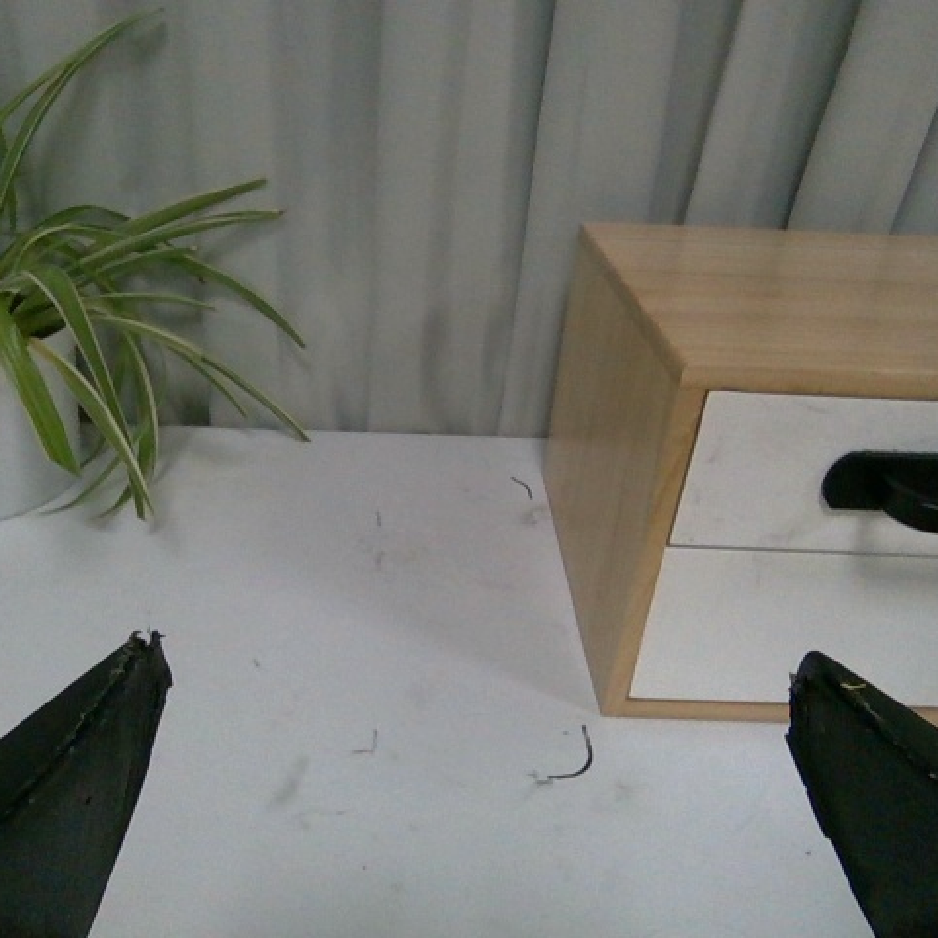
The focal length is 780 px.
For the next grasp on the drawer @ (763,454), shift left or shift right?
The drawer @ (763,454)? right.
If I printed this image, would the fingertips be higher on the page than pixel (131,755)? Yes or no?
Yes.
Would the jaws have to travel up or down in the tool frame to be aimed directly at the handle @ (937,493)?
You'd move down.
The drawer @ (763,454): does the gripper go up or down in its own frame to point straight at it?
Move the gripper down.
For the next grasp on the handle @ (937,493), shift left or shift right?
The handle @ (937,493)? right.
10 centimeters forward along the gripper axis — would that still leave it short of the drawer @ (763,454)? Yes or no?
Yes
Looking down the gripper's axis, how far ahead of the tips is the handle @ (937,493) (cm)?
20.0 centimeters forward.
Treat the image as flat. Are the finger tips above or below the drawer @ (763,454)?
In the image, the finger tips are below the drawer @ (763,454).
